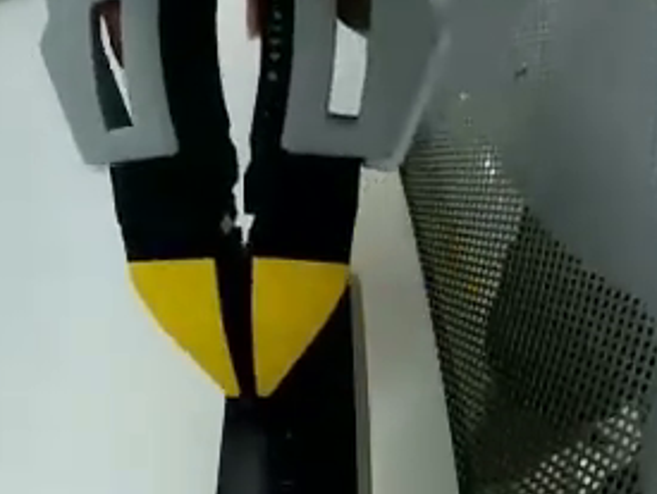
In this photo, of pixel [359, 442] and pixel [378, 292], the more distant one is pixel [378, 292].
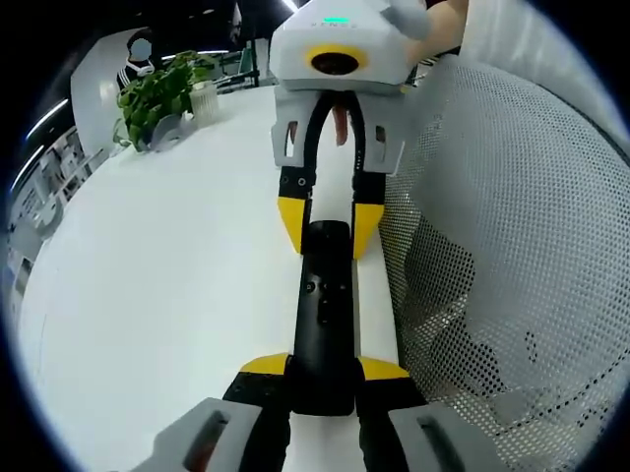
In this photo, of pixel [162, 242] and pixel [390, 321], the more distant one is pixel [162, 242].
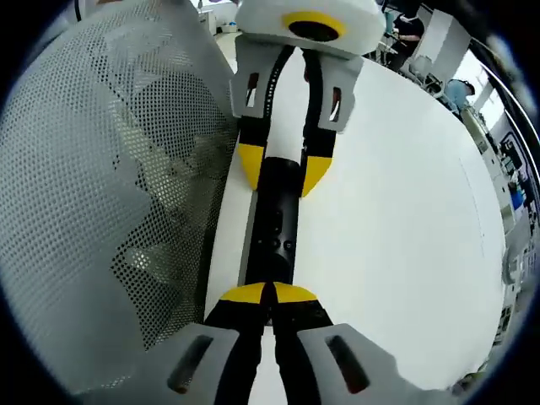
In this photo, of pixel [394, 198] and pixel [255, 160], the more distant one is pixel [394, 198].
